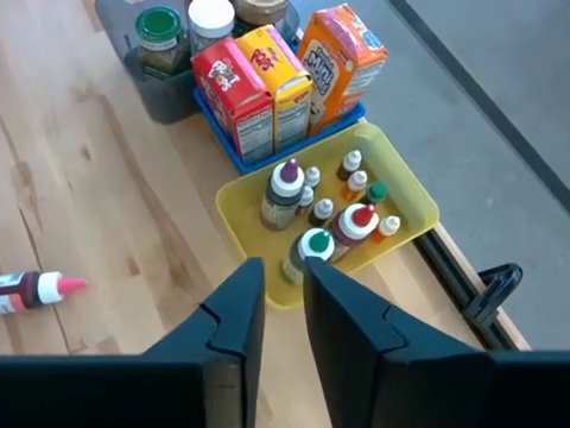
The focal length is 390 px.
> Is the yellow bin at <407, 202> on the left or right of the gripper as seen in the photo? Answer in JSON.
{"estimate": "right"}
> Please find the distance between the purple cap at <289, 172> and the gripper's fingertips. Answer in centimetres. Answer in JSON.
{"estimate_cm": 22.0}
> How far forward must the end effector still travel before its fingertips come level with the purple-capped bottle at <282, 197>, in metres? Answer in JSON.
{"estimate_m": 0.226}
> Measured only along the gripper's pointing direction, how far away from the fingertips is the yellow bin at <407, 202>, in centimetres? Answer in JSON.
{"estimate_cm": 28.0}
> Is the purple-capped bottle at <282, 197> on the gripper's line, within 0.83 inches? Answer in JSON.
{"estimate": false}
